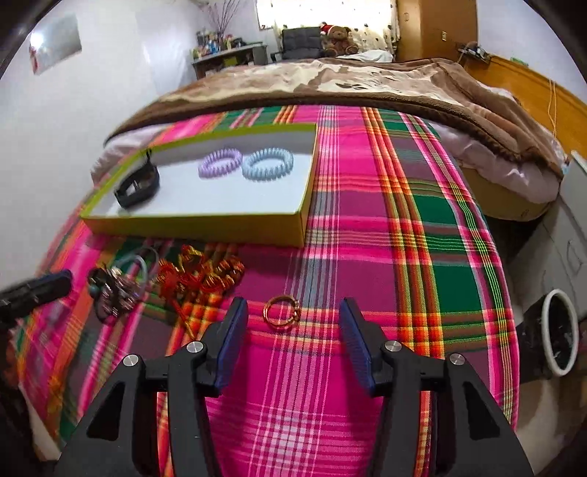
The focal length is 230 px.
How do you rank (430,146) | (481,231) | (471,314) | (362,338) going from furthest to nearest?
(430,146), (481,231), (471,314), (362,338)

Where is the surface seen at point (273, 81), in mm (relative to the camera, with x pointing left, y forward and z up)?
(82, 794, 723)

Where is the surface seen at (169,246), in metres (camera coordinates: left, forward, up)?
(0.107, 0.178, 0.000)

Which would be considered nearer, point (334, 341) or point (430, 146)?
point (334, 341)

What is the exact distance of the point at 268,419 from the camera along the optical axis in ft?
0.306

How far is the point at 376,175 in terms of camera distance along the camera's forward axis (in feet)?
0.674

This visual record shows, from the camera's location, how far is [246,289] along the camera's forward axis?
146 mm

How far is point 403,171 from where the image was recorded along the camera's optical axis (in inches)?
8.14

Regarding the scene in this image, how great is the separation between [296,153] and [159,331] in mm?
221

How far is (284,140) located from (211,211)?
121mm

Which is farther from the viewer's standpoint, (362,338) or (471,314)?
(471,314)

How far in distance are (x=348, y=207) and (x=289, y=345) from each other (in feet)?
0.385

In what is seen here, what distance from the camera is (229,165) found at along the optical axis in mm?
232

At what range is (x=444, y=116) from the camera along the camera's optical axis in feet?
1.227

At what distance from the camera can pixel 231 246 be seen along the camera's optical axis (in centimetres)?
16.9

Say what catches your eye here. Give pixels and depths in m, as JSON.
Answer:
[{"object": "plaid cloth", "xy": [367, 228], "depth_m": 0.166}]

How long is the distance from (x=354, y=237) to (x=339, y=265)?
0.089 ft

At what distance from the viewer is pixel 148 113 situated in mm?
598
